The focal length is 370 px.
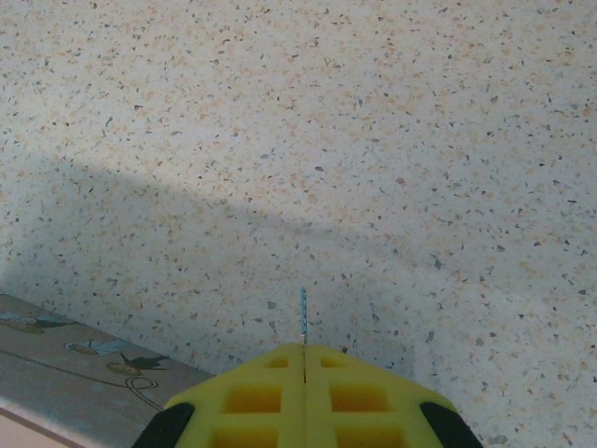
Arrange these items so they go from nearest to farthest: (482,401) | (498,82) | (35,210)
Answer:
(482,401) → (498,82) → (35,210)

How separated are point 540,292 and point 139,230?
0.191 meters

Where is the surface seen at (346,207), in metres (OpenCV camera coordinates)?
(0.022, -0.010, 0.175)

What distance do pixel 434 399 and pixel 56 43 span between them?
0.898ft

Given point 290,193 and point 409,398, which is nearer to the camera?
point 409,398

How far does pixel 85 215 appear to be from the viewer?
19.4 centimetres

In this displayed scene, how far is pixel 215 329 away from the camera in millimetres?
172

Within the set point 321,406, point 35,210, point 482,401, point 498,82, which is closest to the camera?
point 321,406

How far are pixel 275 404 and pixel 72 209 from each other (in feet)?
0.579

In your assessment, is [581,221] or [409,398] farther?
[581,221]

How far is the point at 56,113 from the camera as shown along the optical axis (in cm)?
21.0

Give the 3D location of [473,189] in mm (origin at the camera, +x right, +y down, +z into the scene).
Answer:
(80, -17, 168)

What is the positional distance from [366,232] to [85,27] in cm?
21.0

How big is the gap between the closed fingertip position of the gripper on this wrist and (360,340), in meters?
0.075

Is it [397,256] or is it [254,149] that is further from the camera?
[254,149]

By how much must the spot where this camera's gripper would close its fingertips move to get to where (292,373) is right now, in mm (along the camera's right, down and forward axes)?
(-3, -5, -18)

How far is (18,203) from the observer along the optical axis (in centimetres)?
20.2

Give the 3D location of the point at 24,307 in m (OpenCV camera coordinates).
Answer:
(-0.134, 0.039, 0.176)

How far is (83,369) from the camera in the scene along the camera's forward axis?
12.6cm

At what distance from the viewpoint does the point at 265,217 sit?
179mm

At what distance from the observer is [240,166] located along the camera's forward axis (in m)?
0.187

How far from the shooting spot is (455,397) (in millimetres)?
152

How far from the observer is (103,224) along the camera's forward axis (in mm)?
191

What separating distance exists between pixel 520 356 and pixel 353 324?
7.1 cm

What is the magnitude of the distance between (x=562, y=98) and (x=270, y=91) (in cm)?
14.2

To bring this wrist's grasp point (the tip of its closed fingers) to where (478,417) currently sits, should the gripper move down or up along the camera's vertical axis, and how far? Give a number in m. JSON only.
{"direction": "down", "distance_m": 0.044}

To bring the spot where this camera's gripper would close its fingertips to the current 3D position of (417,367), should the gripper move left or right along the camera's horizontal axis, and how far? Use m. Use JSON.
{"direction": "right", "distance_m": 0.049}
